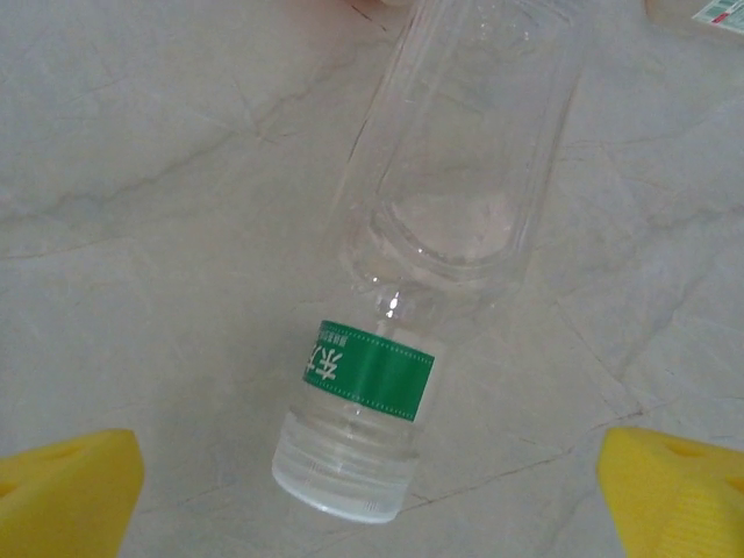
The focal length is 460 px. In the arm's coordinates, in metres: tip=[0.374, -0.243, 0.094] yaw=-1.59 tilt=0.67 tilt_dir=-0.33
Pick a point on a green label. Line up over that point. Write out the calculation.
Green label: pixel (380, 374)
Spot straight below the gripper: (343, 433)
Gap right in the picture ≈ 0.010 m
Gap up in the picture ≈ 0.015 m
Picture right, in the arm's axes = (cos(yaw), sin(yaw)) = (cos(-1.59), sin(-1.59)) = (-0.019, -1.000)
Picture up, in the arm's axes = (-sin(yaw), cos(yaw)) = (1.000, -0.019)
Move = gap right * picture right + gap up * picture up = 0.010 * (-0.019, -1.000) + 0.015 * (1.000, -0.019) = (0.015, -0.010) m
Target = tip + move = (0.374, -0.243) + (0.015, -0.010) = (0.389, -0.253) m
Length of the move = sqrt(0.015^2 + (-0.010)^2) = 0.018 m
Already lined up (within 0.02 m)? 0.018 < 0.02, so yes
